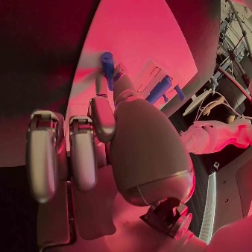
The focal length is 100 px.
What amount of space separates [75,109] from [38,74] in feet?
0.276

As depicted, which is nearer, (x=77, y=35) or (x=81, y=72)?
(x=77, y=35)

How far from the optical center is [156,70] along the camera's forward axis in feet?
0.522

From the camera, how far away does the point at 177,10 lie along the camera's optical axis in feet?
0.294

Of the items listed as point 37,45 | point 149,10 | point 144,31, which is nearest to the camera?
point 37,45

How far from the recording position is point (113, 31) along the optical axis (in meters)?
0.085

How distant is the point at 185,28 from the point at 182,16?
0.028m

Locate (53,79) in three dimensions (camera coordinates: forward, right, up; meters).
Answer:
(0.097, -0.090, 0.043)

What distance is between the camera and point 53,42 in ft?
0.216

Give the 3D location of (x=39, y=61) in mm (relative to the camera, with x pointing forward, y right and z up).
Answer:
(72, -92, 51)

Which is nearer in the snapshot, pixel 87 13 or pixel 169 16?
pixel 87 13

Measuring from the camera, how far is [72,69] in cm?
10.2

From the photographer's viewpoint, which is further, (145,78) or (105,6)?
(145,78)

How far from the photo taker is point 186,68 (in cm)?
23.6

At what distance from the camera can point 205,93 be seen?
1.237 m

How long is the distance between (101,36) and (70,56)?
0.040 meters

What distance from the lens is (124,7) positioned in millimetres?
69

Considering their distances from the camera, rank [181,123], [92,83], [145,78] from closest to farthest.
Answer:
1. [92,83]
2. [145,78]
3. [181,123]

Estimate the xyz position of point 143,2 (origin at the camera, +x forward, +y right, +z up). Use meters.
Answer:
(0.070, 0.020, 0.102)

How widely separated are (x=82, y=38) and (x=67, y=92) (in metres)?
0.071

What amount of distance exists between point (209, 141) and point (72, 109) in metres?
0.474

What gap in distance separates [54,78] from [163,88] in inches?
7.40

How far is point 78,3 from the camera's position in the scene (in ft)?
0.169
